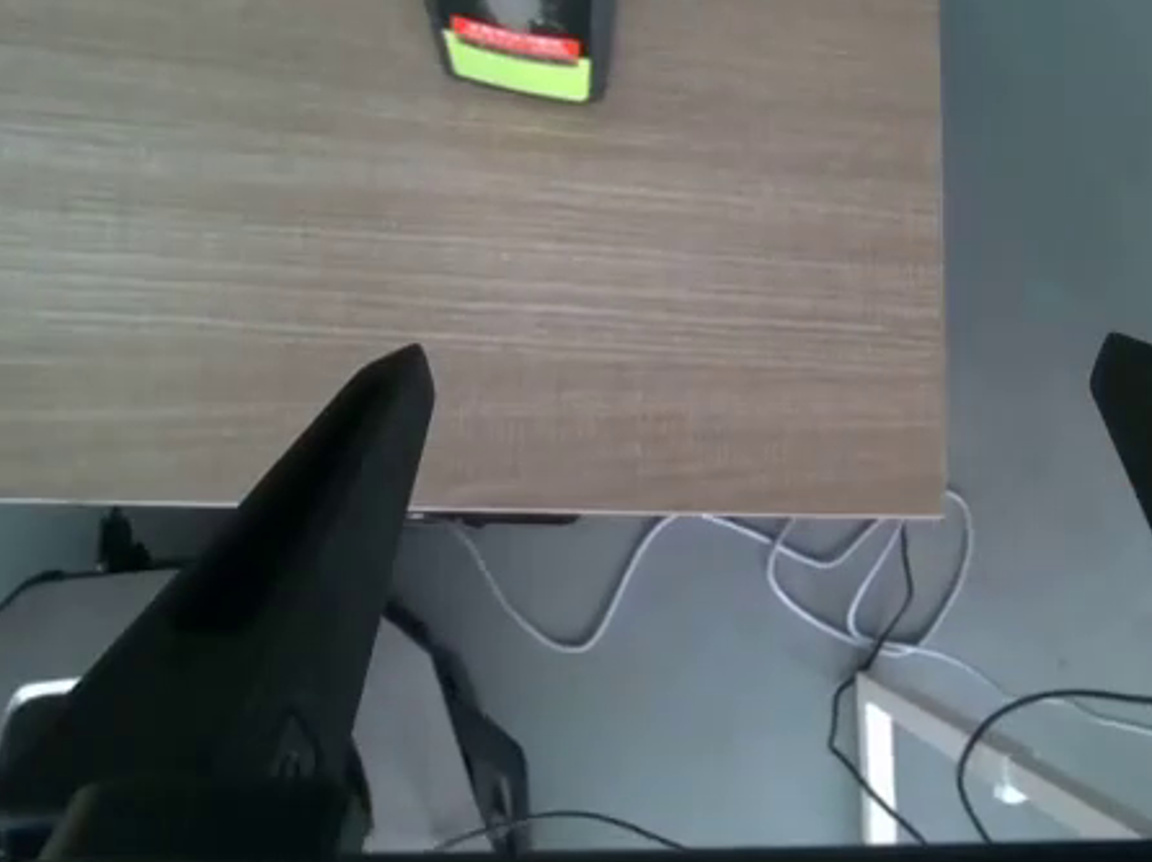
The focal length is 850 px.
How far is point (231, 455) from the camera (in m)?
0.311
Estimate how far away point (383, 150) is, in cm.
33.4
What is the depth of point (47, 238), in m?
0.309
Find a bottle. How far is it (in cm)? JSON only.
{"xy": [523, 3], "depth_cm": 27.4}
